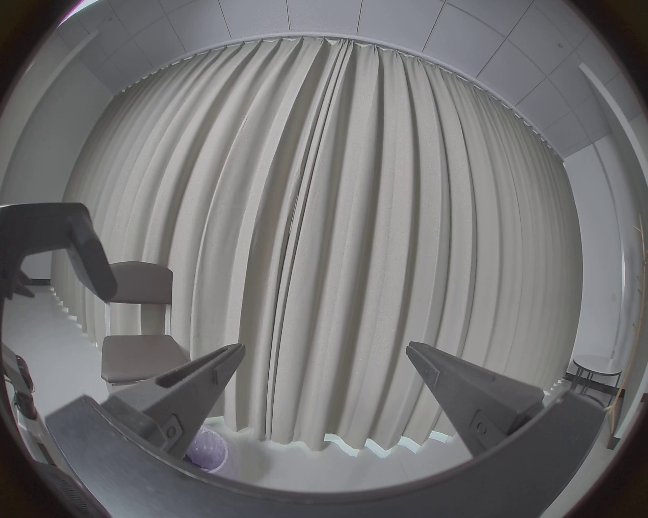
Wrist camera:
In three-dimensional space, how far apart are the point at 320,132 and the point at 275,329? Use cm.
88.9

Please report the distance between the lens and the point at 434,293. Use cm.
66.8

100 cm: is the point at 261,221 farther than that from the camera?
No

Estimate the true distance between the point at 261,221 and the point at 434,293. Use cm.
79.3

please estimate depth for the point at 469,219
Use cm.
68.7

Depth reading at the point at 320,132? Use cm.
70.7

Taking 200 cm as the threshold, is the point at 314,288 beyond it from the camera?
No

